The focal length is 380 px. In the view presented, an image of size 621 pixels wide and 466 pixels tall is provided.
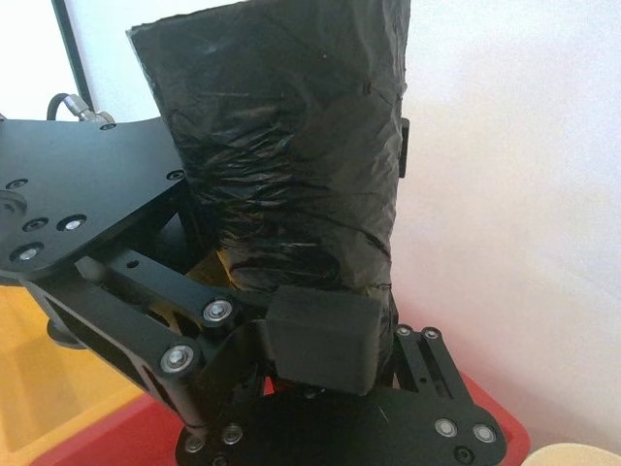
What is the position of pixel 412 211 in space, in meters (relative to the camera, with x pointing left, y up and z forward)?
(-0.075, 0.016, 0.284)

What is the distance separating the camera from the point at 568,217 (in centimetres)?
20.2

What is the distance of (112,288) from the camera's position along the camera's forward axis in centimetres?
9.6

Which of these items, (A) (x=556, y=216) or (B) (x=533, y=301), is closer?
(A) (x=556, y=216)

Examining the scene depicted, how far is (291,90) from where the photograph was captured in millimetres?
77

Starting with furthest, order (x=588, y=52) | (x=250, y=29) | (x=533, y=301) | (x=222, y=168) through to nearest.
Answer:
1. (x=533, y=301)
2. (x=588, y=52)
3. (x=222, y=168)
4. (x=250, y=29)

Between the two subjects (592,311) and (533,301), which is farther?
(533,301)

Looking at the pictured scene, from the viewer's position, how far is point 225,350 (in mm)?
85

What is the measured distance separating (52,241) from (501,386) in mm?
295

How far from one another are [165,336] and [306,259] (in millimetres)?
37

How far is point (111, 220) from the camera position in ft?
0.329

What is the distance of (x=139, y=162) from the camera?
12.4 centimetres

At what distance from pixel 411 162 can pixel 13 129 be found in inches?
8.80

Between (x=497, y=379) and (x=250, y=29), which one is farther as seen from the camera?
(x=497, y=379)

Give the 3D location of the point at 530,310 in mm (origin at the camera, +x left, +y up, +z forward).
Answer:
(-138, -49, 239)

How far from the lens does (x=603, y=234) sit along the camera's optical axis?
19.1cm

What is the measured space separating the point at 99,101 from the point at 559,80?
0.771 metres

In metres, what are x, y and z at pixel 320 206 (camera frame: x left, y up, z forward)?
(-0.002, 0.006, 0.093)

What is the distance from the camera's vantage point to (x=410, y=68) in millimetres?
243

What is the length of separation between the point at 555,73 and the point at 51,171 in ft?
0.719

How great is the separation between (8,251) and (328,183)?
0.264ft

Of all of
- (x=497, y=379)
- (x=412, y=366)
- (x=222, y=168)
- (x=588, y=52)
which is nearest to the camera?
(x=222, y=168)

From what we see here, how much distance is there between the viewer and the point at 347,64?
0.251ft
